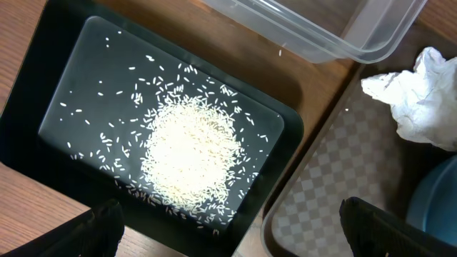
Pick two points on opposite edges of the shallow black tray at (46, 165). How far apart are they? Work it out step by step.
True span ≈ 27.5 cm
Edge pixels: (20, 69), (268, 193)
Apparent span = √((268 − 20)² + (193 − 69)²) = 277 px
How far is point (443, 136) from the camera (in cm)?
25.9
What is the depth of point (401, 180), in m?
0.269
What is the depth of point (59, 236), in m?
0.063
